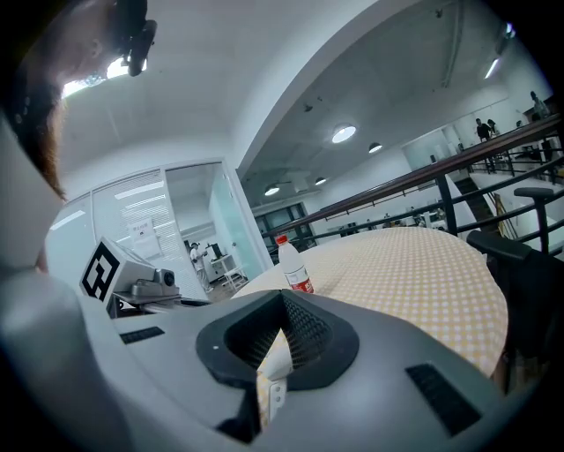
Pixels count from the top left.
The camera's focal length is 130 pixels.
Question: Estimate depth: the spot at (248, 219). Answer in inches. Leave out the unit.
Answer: 77.2

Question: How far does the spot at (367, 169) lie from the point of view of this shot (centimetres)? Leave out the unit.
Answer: 514.7

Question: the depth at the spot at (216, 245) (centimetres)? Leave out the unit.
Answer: 358.0

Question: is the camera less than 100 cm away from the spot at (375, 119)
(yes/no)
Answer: no

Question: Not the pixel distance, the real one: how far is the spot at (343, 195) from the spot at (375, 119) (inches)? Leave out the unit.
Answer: 150.4

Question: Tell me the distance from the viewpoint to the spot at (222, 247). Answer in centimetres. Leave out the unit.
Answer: 381.7

